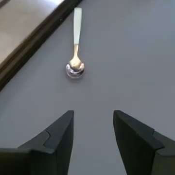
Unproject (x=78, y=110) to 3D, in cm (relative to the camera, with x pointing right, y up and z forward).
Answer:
(-1.3, -3.2, 21.6)

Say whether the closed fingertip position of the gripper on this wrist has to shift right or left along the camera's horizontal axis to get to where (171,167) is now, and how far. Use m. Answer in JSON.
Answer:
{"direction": "right", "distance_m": 0.023}

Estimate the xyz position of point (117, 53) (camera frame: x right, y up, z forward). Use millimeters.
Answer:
(50, 56, 267)

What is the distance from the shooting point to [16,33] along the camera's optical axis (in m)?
0.266

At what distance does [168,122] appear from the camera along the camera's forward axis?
217 millimetres

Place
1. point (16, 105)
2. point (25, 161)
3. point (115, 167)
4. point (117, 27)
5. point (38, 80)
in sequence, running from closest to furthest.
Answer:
point (25, 161), point (115, 167), point (16, 105), point (38, 80), point (117, 27)

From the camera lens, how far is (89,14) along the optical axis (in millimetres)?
307

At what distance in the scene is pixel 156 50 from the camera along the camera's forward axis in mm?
276

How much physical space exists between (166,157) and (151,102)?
0.188 metres

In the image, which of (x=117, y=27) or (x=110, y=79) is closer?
(x=110, y=79)

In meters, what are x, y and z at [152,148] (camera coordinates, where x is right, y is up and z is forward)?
(0.025, -0.023, 0.061)

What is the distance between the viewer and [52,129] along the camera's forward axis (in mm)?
73

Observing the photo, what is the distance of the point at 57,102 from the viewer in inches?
8.62

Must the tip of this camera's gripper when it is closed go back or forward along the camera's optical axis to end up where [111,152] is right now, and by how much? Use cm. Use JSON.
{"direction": "forward", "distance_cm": 8.4}

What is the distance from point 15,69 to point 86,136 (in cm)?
14.3

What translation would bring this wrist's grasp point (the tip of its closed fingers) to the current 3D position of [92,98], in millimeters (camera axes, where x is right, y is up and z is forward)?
(2, 5, 116)

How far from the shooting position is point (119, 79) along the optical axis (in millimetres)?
244

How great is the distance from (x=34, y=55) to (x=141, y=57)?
0.582 feet

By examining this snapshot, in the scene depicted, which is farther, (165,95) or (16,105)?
(165,95)

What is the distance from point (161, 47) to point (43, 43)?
204 mm

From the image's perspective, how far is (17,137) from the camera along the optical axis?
193 mm

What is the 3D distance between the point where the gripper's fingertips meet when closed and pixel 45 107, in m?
0.122

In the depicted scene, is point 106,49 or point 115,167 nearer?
point 115,167

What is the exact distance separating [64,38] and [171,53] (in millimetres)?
186

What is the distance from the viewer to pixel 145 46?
0.278 meters

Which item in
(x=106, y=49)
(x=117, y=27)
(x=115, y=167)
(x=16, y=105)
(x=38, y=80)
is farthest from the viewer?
(x=117, y=27)

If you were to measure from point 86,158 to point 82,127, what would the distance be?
0.124ft
